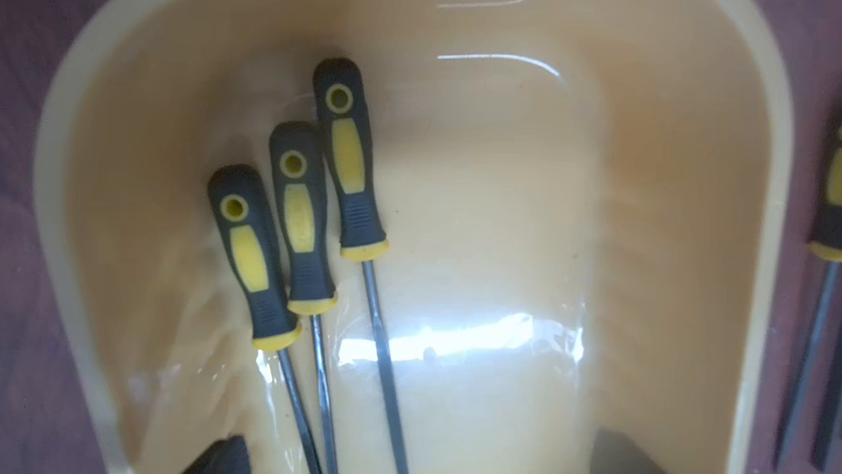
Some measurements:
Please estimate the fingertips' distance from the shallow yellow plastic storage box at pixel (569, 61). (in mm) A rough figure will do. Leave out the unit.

125

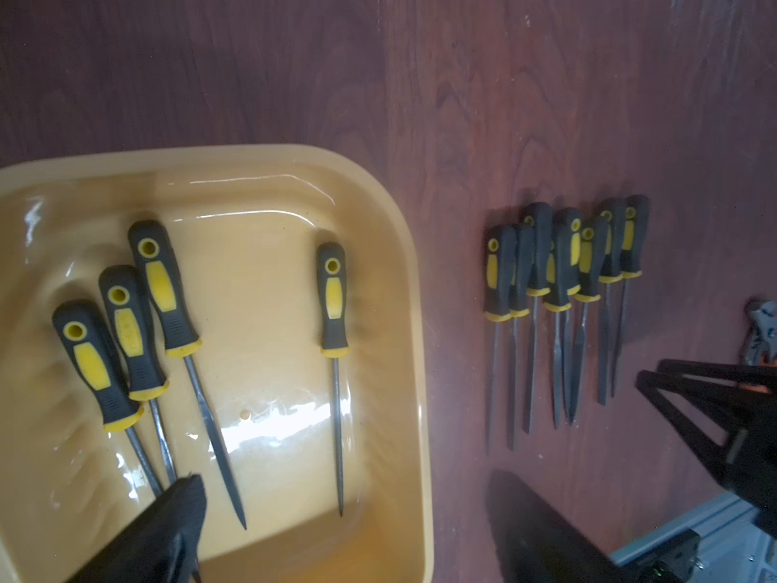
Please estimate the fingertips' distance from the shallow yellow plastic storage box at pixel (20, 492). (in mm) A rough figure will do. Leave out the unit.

122

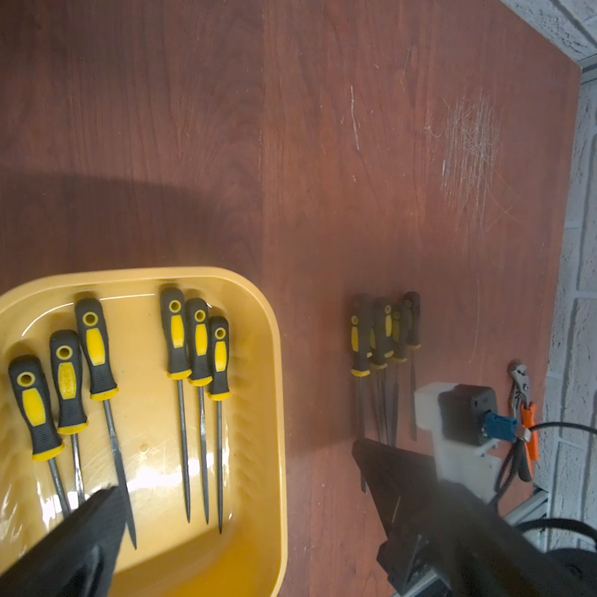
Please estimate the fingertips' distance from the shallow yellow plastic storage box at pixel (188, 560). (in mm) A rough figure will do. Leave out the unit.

236

